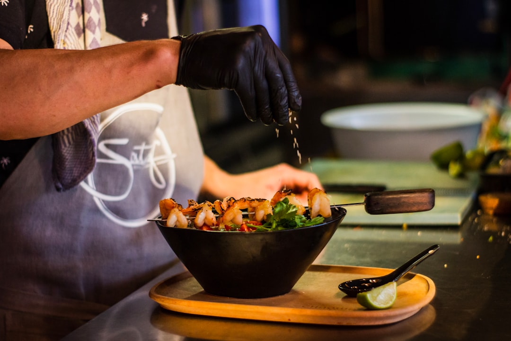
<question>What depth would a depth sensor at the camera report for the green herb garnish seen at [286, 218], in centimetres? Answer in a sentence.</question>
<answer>The image puts the green herb garnish seen at [286, 218] at a depth of 106.4 cm.</answer>
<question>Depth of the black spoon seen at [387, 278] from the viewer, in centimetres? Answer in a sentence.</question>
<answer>The depth at the black spoon seen at [387, 278] is 111.7 cm.</answer>
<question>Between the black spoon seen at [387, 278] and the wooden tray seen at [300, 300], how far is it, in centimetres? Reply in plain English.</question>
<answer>Straight-line distance, the wooden tray seen at [300, 300] to the black spoon seen at [387, 278]: 11.7 cm.</answer>
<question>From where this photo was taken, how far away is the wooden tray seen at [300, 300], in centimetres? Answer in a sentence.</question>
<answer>The depth of the wooden tray seen at [300, 300] is 107.5 cm.</answer>
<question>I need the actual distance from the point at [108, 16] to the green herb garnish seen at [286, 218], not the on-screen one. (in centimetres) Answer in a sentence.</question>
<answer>The distance from the point at [108, 16] to the green herb garnish seen at [286, 218] is 51.3 cm.</answer>
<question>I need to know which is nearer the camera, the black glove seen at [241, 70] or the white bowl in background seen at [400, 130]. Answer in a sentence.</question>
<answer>Comparing the black glove seen at [241, 70] with the white bowl in background seen at [400, 130], the nearer to the camera is the black glove.</answer>
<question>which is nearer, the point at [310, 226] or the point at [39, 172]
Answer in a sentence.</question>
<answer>Out of the point at [310, 226] and the point at [39, 172], closest to the camera is the point at [310, 226].</answer>
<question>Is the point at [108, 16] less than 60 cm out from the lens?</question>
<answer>No</answer>
